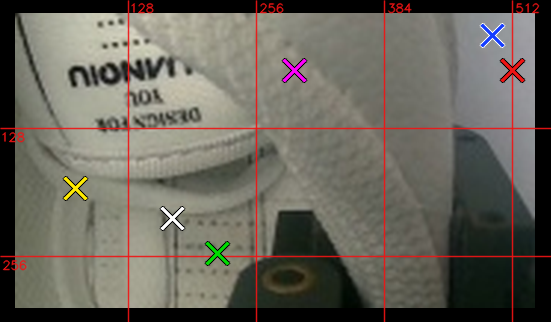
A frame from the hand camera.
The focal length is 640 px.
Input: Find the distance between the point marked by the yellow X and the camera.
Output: ~0.167 m
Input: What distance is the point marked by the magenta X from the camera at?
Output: ~0.065 m
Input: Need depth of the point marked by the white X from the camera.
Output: ~0.172 m
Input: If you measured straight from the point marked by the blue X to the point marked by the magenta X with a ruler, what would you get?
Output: ~0.130 m
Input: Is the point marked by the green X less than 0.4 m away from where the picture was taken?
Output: yes
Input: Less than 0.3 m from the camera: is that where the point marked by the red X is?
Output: yes
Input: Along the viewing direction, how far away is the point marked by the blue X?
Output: ~0.177 m
